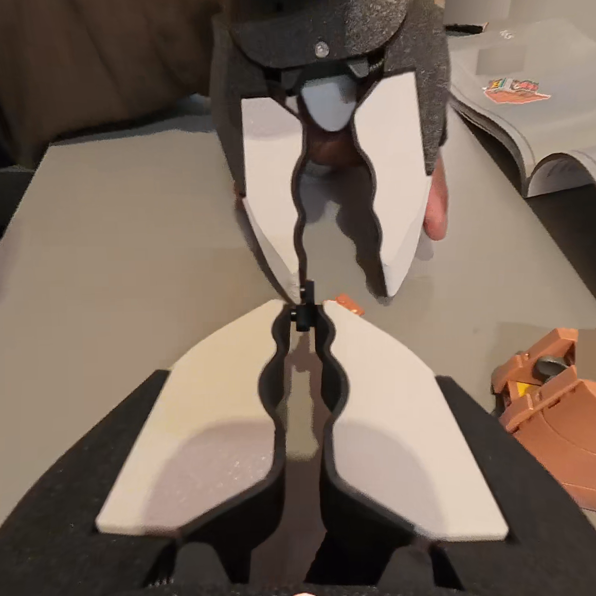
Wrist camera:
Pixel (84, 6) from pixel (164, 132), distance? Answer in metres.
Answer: 0.08 metres
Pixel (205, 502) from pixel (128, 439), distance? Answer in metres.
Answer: 0.02 metres
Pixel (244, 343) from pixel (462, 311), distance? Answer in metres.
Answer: 0.14 metres
